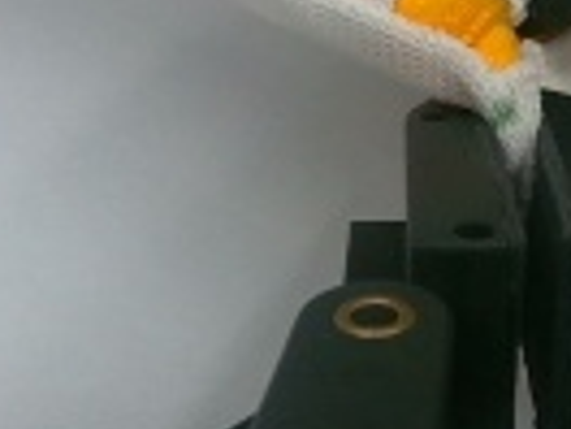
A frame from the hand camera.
Of point (434, 123) and point (19, 32), which lies nearer to the camera?
[a] point (19, 32) [b] point (434, 123)
Answer:
b
Which object lies further away from the lens, point (529, 327) or point (387, 106)?
[a] point (387, 106) [b] point (529, 327)
Answer:
a
Say which is nearer to the lens: point (136, 374) or point (45, 110).
[a] point (136, 374) [b] point (45, 110)
Answer:
a
What distance separates point (434, 123) from point (529, 327)?
Answer:
27 mm.
What's the camera's distance to point (508, 353)?
[a] 83 mm [b] 381 mm [c] 178 mm
Answer:
a
